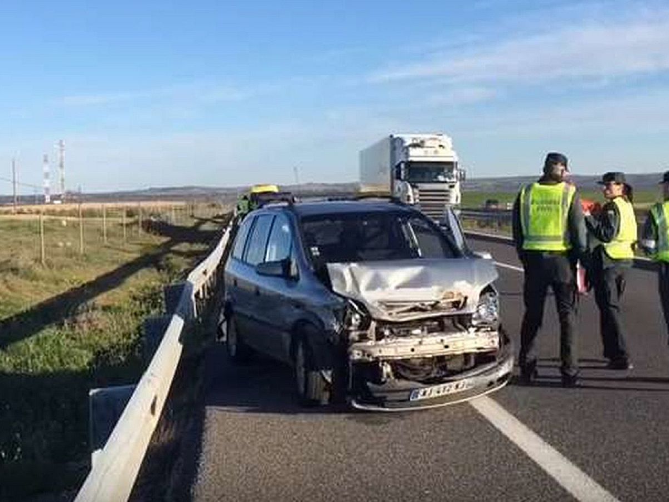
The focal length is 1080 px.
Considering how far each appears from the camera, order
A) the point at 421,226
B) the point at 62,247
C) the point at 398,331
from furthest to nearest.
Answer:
the point at 62,247 > the point at 421,226 > the point at 398,331

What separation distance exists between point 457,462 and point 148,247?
38.0 metres

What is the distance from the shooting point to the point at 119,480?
16.2 ft

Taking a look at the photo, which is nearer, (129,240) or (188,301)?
(188,301)

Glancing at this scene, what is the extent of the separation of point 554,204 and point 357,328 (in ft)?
7.53

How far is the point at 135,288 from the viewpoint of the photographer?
2458 centimetres

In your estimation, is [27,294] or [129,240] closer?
[27,294]

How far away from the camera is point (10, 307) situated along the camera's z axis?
2054 cm

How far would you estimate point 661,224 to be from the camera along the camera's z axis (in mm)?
8982

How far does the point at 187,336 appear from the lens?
12092 millimetres

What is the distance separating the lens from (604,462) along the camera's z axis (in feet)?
21.0

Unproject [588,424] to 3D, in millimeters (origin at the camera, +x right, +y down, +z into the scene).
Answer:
(1756, 1198, 7419)

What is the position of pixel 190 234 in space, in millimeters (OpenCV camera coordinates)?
(-6949, -793, 51932)

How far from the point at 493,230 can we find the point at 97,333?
2967 centimetres

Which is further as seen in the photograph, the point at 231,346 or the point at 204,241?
the point at 204,241

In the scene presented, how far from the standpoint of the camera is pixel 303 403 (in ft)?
27.1

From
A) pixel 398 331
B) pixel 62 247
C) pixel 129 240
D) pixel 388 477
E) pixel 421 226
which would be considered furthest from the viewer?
pixel 129 240

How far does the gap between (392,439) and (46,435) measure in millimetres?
4541

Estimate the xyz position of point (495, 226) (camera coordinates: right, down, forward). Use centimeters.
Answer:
(713, -110, 4772)

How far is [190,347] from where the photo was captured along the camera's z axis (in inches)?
503

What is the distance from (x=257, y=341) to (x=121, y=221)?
55490 millimetres

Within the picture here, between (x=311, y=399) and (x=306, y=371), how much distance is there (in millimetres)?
217

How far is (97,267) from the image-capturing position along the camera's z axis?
103ft
